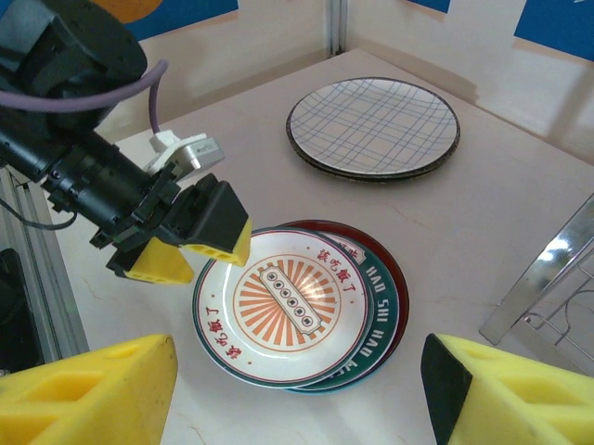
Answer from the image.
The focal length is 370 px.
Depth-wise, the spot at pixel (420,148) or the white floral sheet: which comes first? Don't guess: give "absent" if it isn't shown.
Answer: absent
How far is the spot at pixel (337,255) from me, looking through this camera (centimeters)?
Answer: 41 centimetres
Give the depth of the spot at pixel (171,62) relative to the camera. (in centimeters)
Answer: 69 centimetres
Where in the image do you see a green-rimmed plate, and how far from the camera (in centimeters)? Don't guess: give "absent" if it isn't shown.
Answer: (382,310), 37 centimetres
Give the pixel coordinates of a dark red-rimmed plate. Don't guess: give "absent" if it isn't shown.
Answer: (389,258)
